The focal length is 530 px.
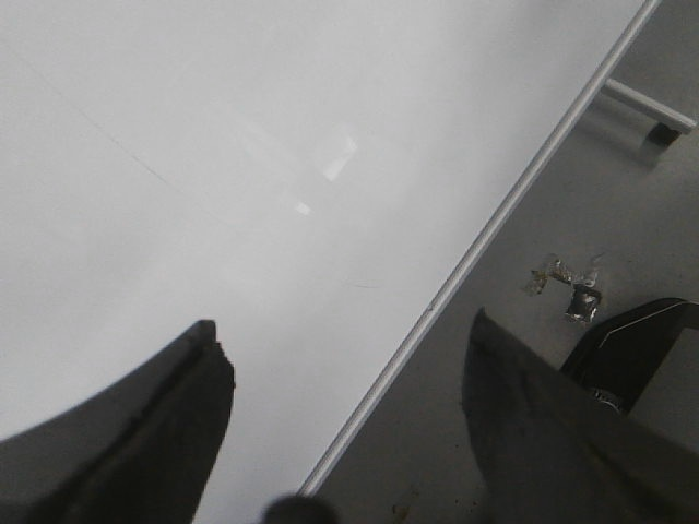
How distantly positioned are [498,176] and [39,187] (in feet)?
1.072

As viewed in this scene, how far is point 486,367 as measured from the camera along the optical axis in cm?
10.2

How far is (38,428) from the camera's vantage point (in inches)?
2.81

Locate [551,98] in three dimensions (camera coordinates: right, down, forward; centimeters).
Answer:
(16.5, -11.4, 44.4)

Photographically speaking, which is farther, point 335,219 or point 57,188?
point 335,219

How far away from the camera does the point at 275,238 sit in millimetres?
322

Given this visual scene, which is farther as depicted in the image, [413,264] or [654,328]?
[654,328]

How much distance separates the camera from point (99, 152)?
0.250m

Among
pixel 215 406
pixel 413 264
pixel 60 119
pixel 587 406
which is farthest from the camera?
pixel 413 264

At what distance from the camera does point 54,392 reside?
272 mm

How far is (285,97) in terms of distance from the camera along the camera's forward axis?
29.8cm

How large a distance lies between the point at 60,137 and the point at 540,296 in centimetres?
102.6

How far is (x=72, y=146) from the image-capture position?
0.795 feet

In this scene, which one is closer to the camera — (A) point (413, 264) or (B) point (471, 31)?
(B) point (471, 31)

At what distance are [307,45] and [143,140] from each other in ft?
0.337

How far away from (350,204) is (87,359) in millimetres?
175

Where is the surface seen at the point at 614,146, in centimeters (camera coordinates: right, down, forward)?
(57.2, -19.7, 117.0)

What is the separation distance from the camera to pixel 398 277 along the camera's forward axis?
15.87 inches

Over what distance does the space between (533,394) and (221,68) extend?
0.236m

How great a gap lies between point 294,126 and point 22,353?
17.9 cm

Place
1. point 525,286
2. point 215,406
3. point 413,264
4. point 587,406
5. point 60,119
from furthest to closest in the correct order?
1. point 525,286
2. point 413,264
3. point 60,119
4. point 215,406
5. point 587,406

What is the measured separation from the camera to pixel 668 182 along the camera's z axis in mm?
1140

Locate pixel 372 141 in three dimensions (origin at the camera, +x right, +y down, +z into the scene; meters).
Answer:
(0.015, -0.062, 0.345)
